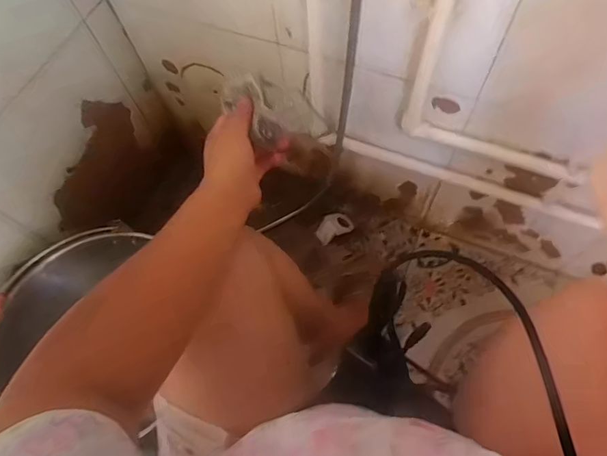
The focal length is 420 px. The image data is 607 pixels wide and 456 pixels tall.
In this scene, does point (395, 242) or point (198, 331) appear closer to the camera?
point (198, 331)

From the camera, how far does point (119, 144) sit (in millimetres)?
831

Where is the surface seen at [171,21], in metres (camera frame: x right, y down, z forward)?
(-0.213, -0.335, 0.699)

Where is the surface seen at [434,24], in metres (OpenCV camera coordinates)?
(0.148, -0.229, 0.465)

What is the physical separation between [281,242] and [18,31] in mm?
525

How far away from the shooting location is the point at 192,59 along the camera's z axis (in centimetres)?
74.8

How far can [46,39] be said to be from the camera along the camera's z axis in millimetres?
652

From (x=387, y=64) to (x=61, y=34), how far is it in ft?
1.64

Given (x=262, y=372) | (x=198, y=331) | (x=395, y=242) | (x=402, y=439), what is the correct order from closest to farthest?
(x=402, y=439) < (x=198, y=331) < (x=262, y=372) < (x=395, y=242)

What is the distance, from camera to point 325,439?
0.857ft

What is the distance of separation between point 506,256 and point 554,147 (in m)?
0.36

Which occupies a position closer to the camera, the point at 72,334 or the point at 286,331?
the point at 72,334

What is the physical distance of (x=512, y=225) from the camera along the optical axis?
78.4cm

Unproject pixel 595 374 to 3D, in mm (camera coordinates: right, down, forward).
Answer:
(288, 145, 396)

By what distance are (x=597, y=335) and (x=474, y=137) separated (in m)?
0.33

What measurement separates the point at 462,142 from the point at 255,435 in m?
0.53

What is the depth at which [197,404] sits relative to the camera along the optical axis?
48.0 cm

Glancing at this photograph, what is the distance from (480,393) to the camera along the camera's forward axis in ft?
1.44

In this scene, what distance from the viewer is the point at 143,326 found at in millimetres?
405

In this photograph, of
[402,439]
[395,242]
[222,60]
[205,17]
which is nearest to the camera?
[402,439]

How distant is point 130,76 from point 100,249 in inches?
14.13

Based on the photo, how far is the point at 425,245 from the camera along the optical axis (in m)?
0.92

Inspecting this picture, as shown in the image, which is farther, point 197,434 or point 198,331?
point 198,331
